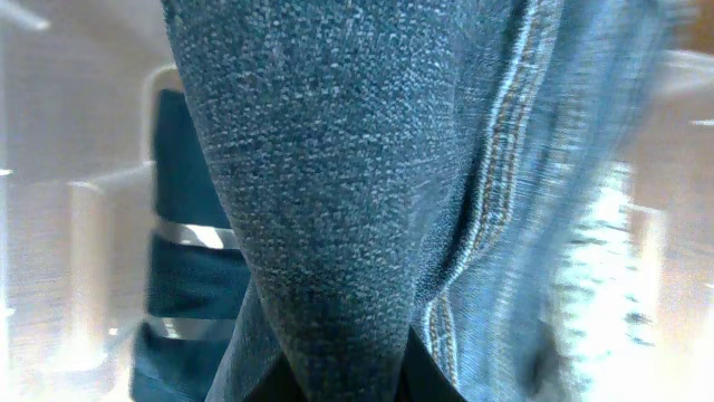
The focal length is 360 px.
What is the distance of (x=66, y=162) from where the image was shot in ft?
0.791

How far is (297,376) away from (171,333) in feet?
0.594

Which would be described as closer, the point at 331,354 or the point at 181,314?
the point at 331,354

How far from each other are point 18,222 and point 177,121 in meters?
0.139

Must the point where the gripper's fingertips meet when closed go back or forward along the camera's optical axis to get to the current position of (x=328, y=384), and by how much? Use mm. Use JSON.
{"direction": "back", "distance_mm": 30}

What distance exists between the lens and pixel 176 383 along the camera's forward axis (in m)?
0.209

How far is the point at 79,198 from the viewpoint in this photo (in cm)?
24.3

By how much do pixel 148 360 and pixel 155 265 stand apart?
5.5 centimetres

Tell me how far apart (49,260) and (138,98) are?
12.5cm

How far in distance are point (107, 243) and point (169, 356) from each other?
0.309ft

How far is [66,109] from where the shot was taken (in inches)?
9.40

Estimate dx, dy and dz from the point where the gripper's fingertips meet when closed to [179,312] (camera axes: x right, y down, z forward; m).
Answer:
(-0.102, 0.030, 0.113)

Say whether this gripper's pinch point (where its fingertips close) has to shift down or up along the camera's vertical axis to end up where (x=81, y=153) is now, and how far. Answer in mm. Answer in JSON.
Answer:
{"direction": "up", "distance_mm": 67}

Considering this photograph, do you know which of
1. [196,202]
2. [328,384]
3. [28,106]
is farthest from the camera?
[28,106]

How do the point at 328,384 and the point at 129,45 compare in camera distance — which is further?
the point at 129,45

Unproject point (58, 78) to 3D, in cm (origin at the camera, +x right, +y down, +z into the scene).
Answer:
(-19.7, -8.1, 23.6)

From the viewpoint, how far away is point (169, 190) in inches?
7.95

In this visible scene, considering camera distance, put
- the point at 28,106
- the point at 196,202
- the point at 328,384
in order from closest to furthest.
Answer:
the point at 328,384, the point at 196,202, the point at 28,106

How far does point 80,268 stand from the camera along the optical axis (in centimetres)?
24.5

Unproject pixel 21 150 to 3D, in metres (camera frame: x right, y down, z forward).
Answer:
(-0.219, -0.034, 0.234)

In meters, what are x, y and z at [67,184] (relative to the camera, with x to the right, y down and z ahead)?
(-0.196, -0.012, 0.241)

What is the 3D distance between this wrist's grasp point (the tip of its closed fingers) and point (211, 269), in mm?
139

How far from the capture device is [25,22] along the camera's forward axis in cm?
22.6

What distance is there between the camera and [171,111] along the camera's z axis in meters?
0.205

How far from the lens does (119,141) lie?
0.813 ft

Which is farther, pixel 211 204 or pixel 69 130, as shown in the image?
pixel 69 130

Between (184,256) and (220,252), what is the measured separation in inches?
0.82
